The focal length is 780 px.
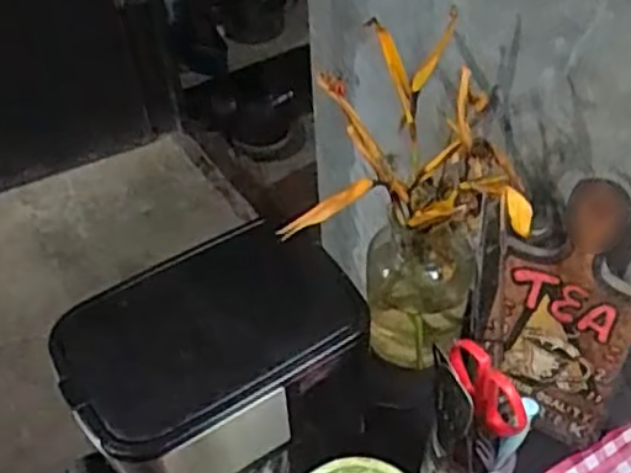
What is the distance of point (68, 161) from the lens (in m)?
2.074

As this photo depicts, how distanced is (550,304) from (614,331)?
0.199 feet

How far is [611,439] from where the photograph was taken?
0.739 m

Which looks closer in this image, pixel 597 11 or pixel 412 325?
pixel 597 11

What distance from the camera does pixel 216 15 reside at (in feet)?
8.482

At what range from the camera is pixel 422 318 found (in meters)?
0.782

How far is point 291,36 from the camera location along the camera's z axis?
2667mm

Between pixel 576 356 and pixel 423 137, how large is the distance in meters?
0.280

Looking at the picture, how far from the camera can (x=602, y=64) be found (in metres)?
0.585

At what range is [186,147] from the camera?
83.97 inches

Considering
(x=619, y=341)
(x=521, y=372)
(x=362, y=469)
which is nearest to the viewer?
(x=362, y=469)

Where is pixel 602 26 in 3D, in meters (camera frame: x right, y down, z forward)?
(0.215, -0.158, 0.569)

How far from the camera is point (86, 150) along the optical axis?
2.053 meters

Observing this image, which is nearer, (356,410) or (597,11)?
(597,11)

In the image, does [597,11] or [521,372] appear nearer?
[597,11]

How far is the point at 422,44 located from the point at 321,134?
0.412 meters

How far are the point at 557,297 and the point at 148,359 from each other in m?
0.352

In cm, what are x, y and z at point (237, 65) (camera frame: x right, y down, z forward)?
(-24.5, -55.5, 262.3)

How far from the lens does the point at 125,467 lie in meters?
0.505

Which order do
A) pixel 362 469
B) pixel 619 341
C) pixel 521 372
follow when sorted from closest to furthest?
pixel 362 469 → pixel 619 341 → pixel 521 372

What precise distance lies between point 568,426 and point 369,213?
464mm

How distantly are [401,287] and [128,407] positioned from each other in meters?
0.333

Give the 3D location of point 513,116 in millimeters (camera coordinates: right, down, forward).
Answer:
(181, -110, 699)
